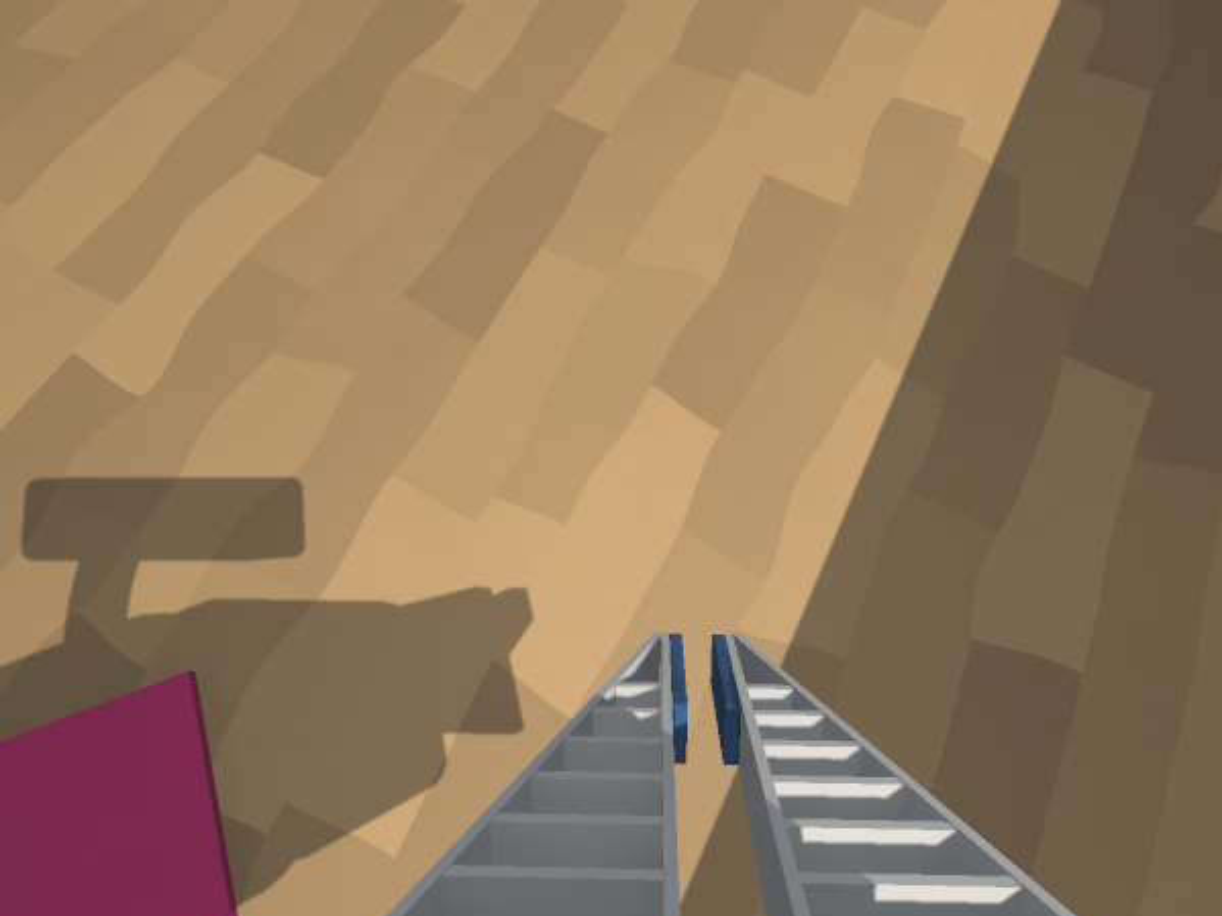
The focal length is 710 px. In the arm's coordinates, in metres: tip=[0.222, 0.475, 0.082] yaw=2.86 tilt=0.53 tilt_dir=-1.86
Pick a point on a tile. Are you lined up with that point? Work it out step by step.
Tile: at (111, 839)
Where the gripper would land: (677, 695)
Gap right in the image ~ -0.172 m
Gap up in the image ~ -0.046 m
Image right, in the arm's axes = (cos(yaw), sin(yaw)) = (cos(2.86), sin(2.86)) = (-0.961, 0.278)
Image up, in the arm's axes = (-sin(yaw), cos(yaw)) = (-0.278, -0.961)
Move = gap right * image right + gap up * image up = -0.172 * (-0.961, 0.278) + (-0.046) * (-0.278, -0.961) = (0.178, -0.004) m
Target = tip + move = (0.222, 0.475) + (0.178, -0.004) = (0.400, 0.471) m
Distance to move = sqrt(0.178**2 + (-0.004)**2) = 0.178 m
Lined up (within 0.02 m)? 0.178 >= 0.02, so no
